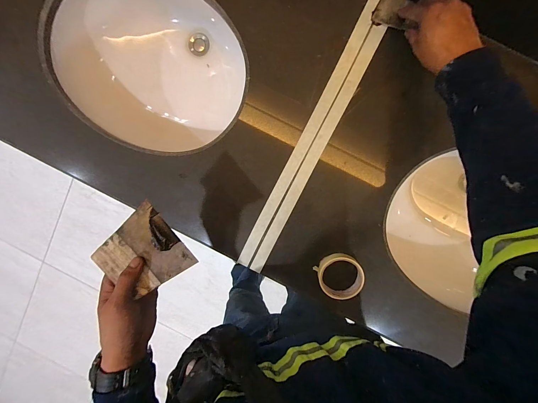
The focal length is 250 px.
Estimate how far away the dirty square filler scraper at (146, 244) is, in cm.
34.1
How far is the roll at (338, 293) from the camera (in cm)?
50.0
